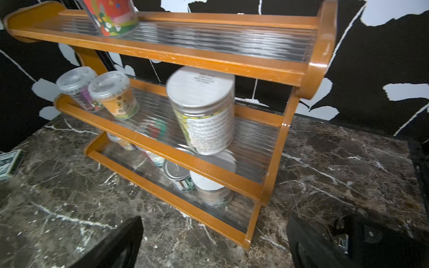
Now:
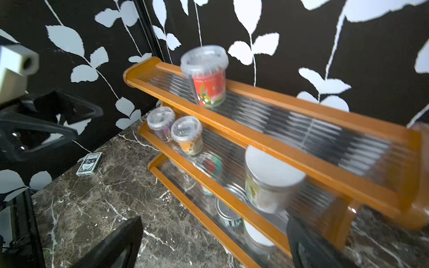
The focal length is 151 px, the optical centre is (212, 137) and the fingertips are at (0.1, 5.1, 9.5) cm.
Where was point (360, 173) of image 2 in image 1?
[272, 59]
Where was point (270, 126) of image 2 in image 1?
[195, 43]
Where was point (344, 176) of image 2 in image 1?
[255, 61]
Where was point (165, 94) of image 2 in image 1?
[62, 33]
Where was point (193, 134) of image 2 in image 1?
[117, 88]
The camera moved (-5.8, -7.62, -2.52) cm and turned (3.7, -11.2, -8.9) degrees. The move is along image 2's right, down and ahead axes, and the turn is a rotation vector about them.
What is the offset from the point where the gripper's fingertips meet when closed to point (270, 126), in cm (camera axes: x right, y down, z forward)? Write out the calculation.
In image 1: (195, 43)
Lens distortion: small
Without the rotation = (195, 43) rotated by (-3.7, 11.2, 8.9) degrees = (238, 56)
Parallax in y = 56 − 126 = -70 px
Pixels from centre = 56 − 137 = -81 px
Depth = (focal length × move down − pixels from centre × move ahead) / parallax = (151 × (-7.62) − (-81) × (-2.52)) / (-70) = (-1150.62 − 204.12) / (-70) = -1354.74 / (-70) = 19.4 cm
Right of the camera = (x − centre x) × depth / focal length = (270 − 212) × 19.4 / 151 = 7.5 cm
Down from the camera = (y − centre y) × depth / focal length = (126 − 137) × 19.4 / 151 = -1.4 cm
From the fingertips = (right, down, depth) − fingertips = (7.5, -1.4, 19.4) − (0.1, 5.1, 9.5) = (7.4, -6.5, 9.9) cm
Would the fingertips close on that exact spot? no
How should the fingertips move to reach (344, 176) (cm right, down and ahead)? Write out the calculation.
In image 1: (255, 61)
Lens distortion: small
Without the rotation = (255, 61) rotated by (-3.7, 11.2, 8.9) degrees = (299, 77)
Parallax in y = 77 − 176 = -99 px
Pixels from centre = 77 − 137 = -60 px
Depth = (focal length × move down − pixels from centre × move ahead) / parallax = (151 × (-7.62) − (-60) × (-2.52)) / (-99) = (-1150.62 − 151.2) / (-99) = -1301.82 / (-99) = 13.1 cm
Right of the camera ≈ 11.5 cm
Down from the camera ≈ 3.1 cm
From the fingertips = (right, down, depth) − fingertips = (11.5, 3.1, 13.1) − (0.1, 5.1, 9.5) = (11.4, -2.0, 3.6) cm
Would the fingertips close on that exact spot? no
